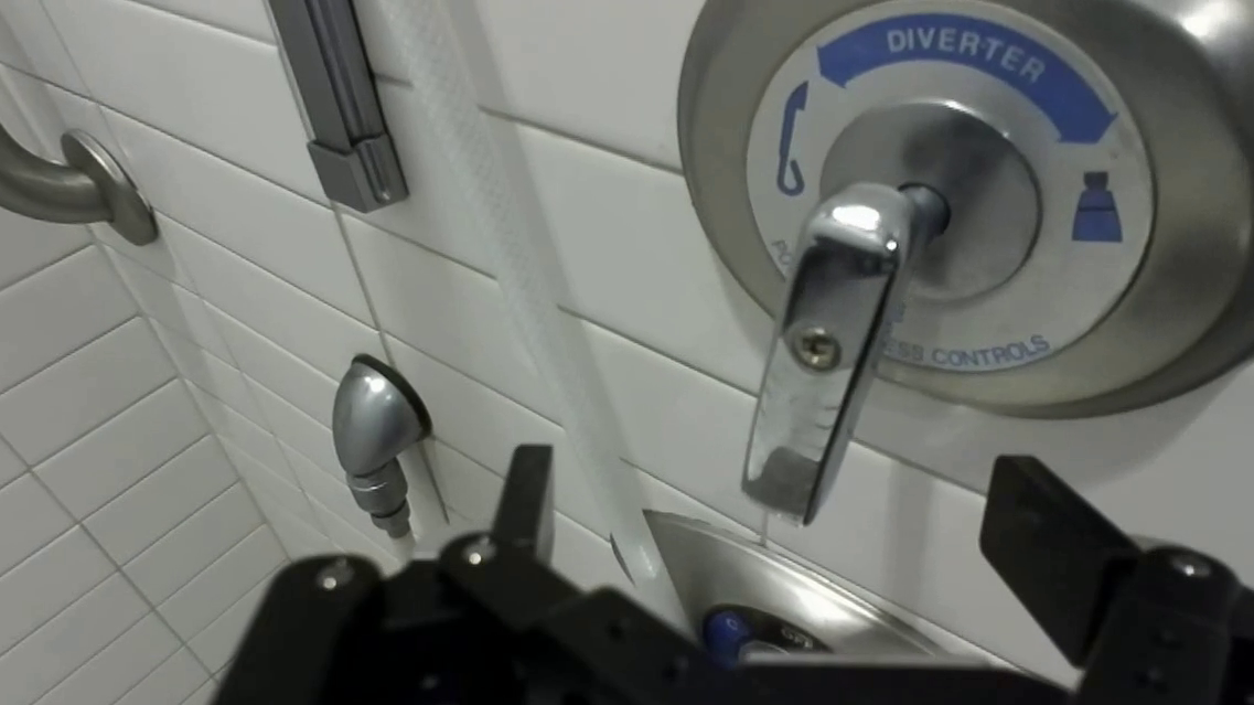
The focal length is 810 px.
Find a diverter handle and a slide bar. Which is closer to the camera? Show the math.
Diverter handle: at (808, 386), depth ≈ 15.6 cm
Slide bar: at (334, 98), depth ≈ 29.1 cm
Comparison: 15.6 < 29.1
Closer: diverter handle
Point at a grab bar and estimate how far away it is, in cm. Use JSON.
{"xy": [42, 193], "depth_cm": 50.2}
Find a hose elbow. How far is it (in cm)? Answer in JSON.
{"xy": [375, 424], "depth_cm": 45.7}
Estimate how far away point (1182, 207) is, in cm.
15.0
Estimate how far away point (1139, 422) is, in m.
0.20
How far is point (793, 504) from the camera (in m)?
0.18
